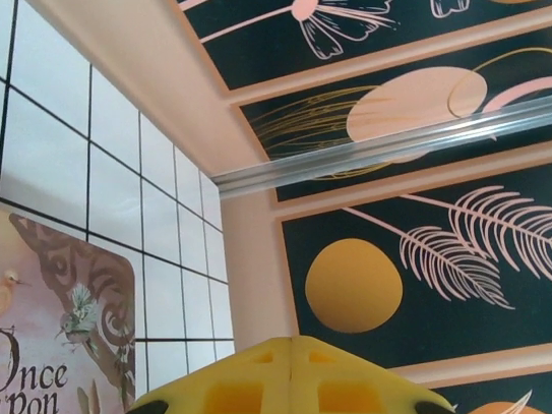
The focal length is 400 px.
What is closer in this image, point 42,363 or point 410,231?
point 42,363

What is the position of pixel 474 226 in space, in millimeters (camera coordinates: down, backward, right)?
(36, -742, 372)

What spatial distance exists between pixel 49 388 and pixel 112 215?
25.7 centimetres

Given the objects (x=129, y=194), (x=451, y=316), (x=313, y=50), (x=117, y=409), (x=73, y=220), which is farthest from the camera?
(x=451, y=316)

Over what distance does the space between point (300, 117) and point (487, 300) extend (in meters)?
0.462

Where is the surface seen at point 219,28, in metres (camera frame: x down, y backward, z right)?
(-0.215, -0.488, -0.069)

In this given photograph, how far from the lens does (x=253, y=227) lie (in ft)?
2.754

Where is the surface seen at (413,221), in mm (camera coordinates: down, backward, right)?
(28, -771, 265)

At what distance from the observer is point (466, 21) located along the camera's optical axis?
53.2 centimetres

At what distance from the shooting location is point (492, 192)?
2.465 feet

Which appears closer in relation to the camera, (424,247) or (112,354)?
(112,354)

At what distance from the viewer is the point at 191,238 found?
0.632m

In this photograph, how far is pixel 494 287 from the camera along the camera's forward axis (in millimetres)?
703

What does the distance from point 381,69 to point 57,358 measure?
0.558 meters

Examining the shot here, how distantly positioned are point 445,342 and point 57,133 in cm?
66.9

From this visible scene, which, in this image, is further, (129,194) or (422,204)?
(422,204)

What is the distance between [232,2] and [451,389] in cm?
67.9

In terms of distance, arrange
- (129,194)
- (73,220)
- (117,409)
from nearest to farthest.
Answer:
(117,409), (73,220), (129,194)

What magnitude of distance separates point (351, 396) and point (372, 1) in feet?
1.662

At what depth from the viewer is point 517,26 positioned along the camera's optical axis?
0.553 metres

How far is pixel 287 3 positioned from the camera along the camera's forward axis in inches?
18.36

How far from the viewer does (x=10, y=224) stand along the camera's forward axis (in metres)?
0.197

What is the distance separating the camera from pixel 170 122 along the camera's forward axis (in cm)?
62.9
